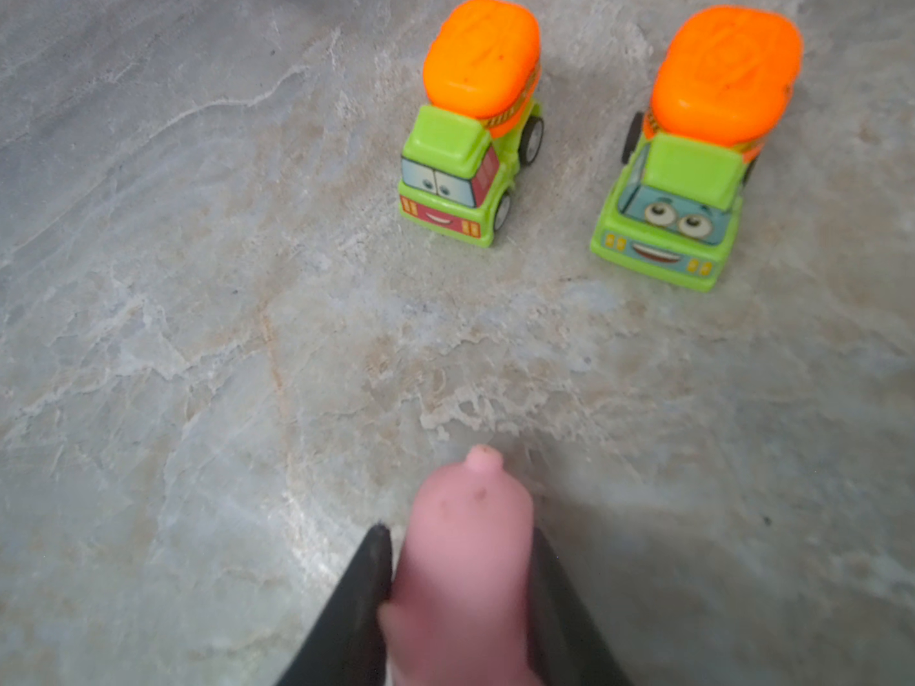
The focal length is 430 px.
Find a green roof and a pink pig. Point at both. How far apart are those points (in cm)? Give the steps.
Green roof: at (691, 170), depth ≈ 8.8 cm
Pink pig: at (455, 611), depth ≈ 7.3 cm
Offset in the image plane ≈ 8.8 cm
Depth offset = 8.8 − 7.3 = 1.5 cm
Distance = √(offset in the image plane² + depth offset²) = √(8.8² + 1.5²) = 8.9 cm
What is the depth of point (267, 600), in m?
0.11
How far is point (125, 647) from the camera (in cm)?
11.4
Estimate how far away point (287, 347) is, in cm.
13.1
